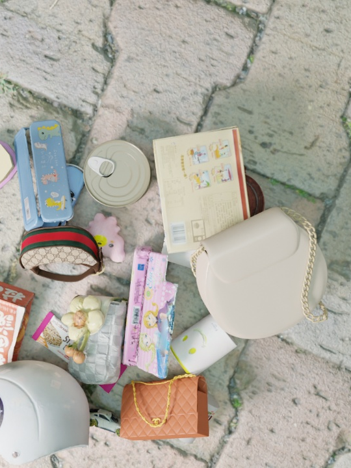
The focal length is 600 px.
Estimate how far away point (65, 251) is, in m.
1.135
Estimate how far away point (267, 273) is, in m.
0.965
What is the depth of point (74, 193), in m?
1.163
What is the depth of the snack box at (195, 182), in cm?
107.4
